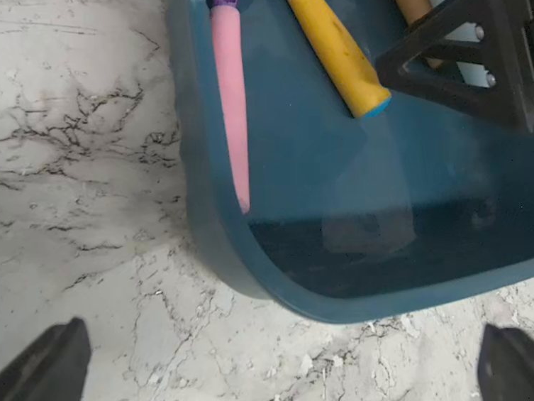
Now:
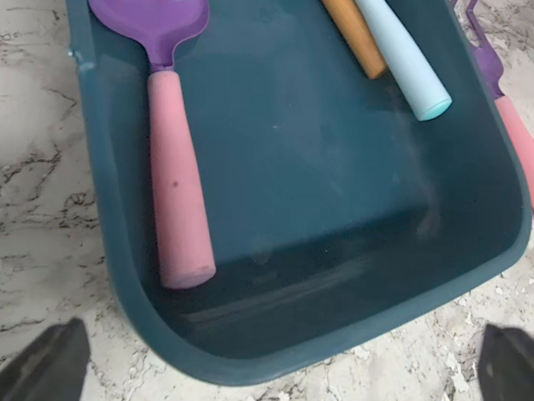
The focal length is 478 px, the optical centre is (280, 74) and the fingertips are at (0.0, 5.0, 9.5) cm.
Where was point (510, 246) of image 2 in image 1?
out of view
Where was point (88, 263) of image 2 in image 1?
[164, 200]
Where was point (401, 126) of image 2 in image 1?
[458, 119]
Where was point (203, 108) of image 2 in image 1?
[263, 67]
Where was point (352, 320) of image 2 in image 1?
[407, 287]
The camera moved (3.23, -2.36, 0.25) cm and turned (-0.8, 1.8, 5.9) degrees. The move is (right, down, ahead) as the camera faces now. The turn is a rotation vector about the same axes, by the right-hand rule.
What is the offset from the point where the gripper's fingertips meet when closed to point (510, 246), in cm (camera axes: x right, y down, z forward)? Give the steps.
Match in image 1: out of view, so can't triangulate
Estimated depth ≈ 25.3 cm
Right of the camera ≈ 12.1 cm
Down from the camera ≈ 8.5 cm
Offset = (right, down, depth) - fingertips = (12.1, 8.5, 25.3) - (0.0, 5.0, 9.5) = (12.1, 3.5, 15.8) cm
If I closed now, would that point be between the fingertips? no
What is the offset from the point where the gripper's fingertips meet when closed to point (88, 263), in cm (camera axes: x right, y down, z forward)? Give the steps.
Match in image 1: (164, 200)
Lens distortion: small
Corrected for the turn = (164, 200) rotated by (0.8, -1.8, -5.9) degrees = (162, 206)
Parallax in x = 162 - 88 = 74 px
Pixels from centre = 162 - 280 = -118 px
Depth = (focal length × move right - pixels from centre × move ahead) / parallax = (478 × 3.23 - (-118) × 0.25) / 74 = (1543.94 - (-29.5)) / 74 = 1573.44 / 74 = 21.3 cm
Right of the camera ≈ -8.6 cm
Down from the camera ≈ 7.9 cm
Offset = (right, down, depth) - fingertips = (-8.6, 7.9, 21.3) - (0.0, 5.0, 9.5) = (-8.6, 2.9, 11.8) cm
If I closed now, would that point be between the fingertips? no
